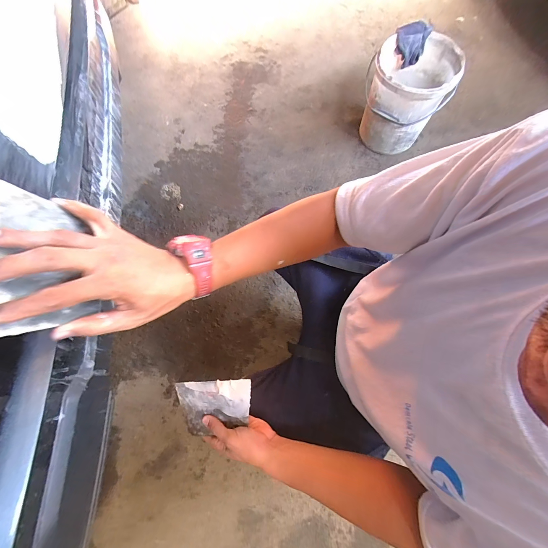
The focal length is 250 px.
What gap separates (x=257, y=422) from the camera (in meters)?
0.477

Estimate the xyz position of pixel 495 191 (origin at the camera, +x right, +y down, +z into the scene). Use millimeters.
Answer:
(181, -67, 206)

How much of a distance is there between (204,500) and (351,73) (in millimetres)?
1956

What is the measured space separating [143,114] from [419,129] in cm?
125.6

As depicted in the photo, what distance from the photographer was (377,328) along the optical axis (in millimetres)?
394

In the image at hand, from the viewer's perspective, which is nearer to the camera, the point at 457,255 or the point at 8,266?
the point at 8,266

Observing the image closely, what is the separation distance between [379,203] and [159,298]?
27.1cm

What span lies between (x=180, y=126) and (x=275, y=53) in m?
0.656

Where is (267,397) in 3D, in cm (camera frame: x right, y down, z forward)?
(-1.2, 25.3, 51.7)

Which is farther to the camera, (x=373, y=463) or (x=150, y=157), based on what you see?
(x=150, y=157)

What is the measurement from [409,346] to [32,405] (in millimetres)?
466

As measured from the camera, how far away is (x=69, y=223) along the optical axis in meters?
0.274

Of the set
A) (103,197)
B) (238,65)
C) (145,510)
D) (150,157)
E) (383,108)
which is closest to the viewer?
(103,197)

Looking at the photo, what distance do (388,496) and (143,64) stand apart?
192.6 centimetres

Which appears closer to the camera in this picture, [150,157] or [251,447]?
[251,447]

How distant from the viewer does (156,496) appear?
0.756 m

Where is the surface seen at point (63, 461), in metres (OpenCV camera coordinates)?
(-0.278, 0.248, 0.333)

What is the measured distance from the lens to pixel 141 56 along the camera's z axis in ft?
4.394

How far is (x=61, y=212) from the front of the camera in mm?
269

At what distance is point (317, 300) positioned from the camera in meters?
0.601

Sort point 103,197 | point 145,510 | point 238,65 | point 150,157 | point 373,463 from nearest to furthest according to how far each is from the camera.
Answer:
point 373,463, point 103,197, point 145,510, point 150,157, point 238,65

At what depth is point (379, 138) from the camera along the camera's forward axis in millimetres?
1070

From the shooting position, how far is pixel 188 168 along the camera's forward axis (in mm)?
1135
